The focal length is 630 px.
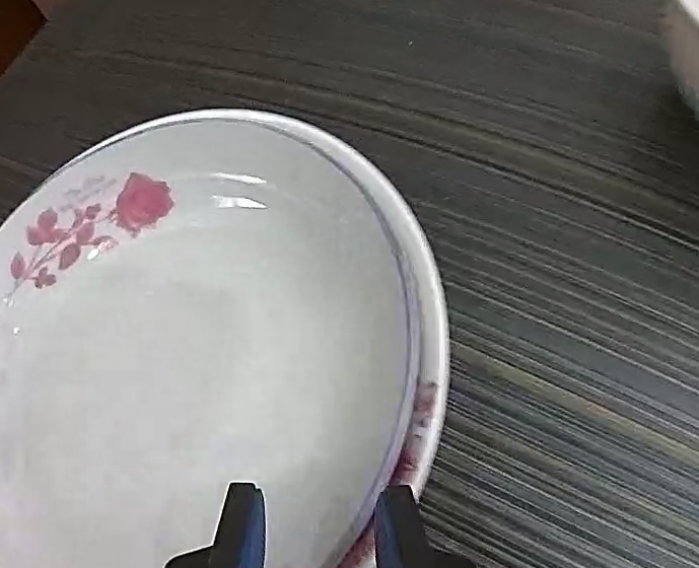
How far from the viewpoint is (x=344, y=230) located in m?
0.17

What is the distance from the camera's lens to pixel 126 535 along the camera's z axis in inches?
6.25

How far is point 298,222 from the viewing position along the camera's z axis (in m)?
0.18

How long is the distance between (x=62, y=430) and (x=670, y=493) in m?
0.18

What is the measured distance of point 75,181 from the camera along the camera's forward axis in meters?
0.21

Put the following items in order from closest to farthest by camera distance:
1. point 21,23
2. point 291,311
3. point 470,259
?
point 291,311, point 470,259, point 21,23

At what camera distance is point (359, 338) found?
16.2 centimetres

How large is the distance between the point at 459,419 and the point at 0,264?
0.17 metres

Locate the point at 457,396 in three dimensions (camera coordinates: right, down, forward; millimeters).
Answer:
(31, 32, 178)

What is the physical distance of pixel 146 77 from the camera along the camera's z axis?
28.0 centimetres

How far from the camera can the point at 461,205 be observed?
0.20m

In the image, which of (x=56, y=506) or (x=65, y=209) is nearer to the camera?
(x=56, y=506)

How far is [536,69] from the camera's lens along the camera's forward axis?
22.3 cm

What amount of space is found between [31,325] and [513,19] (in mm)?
222

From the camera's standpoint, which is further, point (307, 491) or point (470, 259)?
point (470, 259)

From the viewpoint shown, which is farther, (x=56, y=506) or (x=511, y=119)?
(x=511, y=119)

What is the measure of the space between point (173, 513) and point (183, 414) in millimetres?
29

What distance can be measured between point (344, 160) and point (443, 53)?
0.09 metres

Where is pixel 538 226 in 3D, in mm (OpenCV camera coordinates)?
(61, -19, 195)

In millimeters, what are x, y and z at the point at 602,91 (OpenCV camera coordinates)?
(94, -72, 212)

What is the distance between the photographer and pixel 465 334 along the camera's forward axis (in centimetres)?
18.6

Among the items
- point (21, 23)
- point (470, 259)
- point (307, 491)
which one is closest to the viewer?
point (307, 491)

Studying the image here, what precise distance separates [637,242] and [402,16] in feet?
0.46
